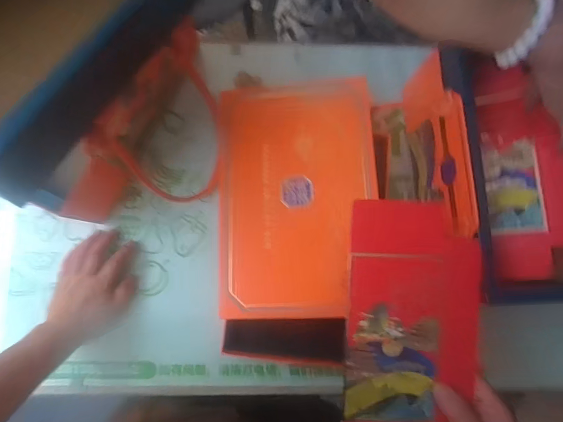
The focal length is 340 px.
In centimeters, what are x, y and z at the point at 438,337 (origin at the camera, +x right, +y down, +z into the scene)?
(17.1, 13.9, 38.4)

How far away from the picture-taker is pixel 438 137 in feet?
1.53

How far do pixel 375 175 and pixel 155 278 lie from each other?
0.37 meters

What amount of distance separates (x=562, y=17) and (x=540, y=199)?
8.34 inches

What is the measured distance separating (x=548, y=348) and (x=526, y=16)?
2.560ft

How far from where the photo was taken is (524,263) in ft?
1.52

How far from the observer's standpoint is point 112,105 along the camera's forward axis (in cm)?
40.4

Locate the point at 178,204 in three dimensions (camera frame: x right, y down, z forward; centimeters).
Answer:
(-17.1, -1.0, 55.8)

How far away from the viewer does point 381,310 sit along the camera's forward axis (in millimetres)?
380

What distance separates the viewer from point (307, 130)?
0.52 metres

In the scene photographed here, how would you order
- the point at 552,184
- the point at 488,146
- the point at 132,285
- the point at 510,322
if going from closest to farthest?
the point at 552,184 → the point at 488,146 → the point at 132,285 → the point at 510,322

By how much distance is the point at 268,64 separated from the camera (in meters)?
0.58

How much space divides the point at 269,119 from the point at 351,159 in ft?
0.46

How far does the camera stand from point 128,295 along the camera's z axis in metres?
0.52

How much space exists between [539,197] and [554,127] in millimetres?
80

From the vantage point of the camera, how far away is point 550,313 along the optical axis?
2.451ft

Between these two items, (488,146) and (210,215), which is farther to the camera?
(210,215)

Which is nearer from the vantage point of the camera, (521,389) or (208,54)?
(208,54)

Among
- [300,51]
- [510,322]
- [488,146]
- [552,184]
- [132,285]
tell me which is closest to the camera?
[552,184]

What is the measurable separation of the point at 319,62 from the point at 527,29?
12.95 inches

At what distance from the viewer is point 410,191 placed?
54.9 centimetres

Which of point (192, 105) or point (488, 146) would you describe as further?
point (192, 105)

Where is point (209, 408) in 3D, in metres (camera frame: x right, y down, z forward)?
(-0.113, 0.310, 0.532)
